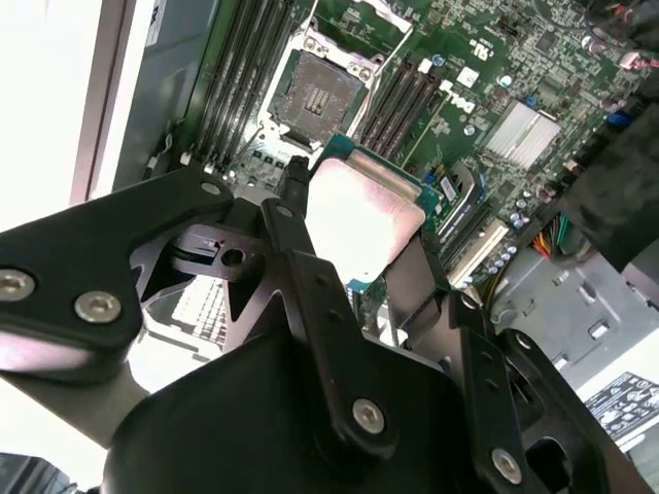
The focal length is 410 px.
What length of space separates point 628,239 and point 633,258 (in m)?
0.014

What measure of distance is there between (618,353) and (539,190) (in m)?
0.149

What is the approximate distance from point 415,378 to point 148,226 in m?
0.065

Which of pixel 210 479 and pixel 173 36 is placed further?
pixel 173 36

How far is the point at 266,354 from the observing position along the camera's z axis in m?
0.075

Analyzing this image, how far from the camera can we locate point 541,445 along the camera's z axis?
9.7cm

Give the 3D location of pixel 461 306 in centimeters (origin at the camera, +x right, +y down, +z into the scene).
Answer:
(3.9, 1.8, 11.8)

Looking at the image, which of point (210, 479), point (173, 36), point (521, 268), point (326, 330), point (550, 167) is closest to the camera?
point (210, 479)

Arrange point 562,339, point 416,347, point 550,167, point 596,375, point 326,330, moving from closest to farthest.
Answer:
point 326,330 < point 416,347 < point 596,375 < point 562,339 < point 550,167

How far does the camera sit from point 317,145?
1.113 feet

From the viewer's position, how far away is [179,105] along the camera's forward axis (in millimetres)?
318

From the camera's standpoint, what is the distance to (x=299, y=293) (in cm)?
8.2

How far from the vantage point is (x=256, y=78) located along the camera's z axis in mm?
313

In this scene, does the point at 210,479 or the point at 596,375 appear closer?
the point at 210,479

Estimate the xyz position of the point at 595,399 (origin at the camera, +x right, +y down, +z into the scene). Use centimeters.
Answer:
(19.1, 11.1, 28.9)

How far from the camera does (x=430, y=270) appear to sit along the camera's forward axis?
0.133 metres

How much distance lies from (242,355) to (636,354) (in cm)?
29.6

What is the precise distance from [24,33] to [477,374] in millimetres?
411

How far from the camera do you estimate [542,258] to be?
363mm

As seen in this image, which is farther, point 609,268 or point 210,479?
point 609,268

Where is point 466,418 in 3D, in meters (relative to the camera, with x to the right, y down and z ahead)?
(0.026, 0.033, 0.077)

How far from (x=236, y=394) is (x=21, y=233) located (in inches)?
1.81

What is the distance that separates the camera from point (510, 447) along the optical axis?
0.244 feet
